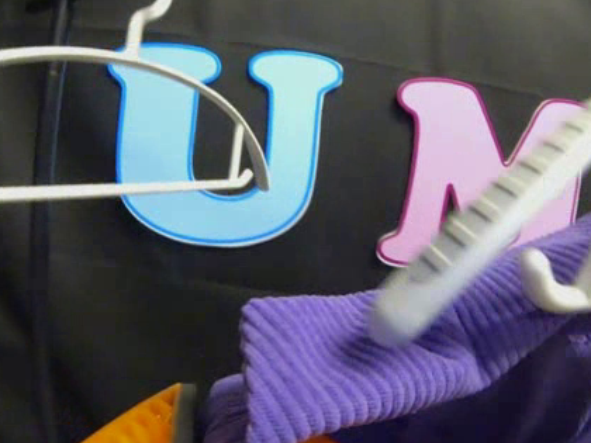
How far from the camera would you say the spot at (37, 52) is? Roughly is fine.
Around 0.20 metres.

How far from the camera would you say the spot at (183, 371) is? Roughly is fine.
Around 0.62 metres.

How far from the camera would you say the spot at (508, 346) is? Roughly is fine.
Around 0.13 metres.

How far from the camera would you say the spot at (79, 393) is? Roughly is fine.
Around 0.63 metres.

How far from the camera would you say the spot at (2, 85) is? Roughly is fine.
Around 0.56 metres.

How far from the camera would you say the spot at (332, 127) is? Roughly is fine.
Around 0.58 metres.

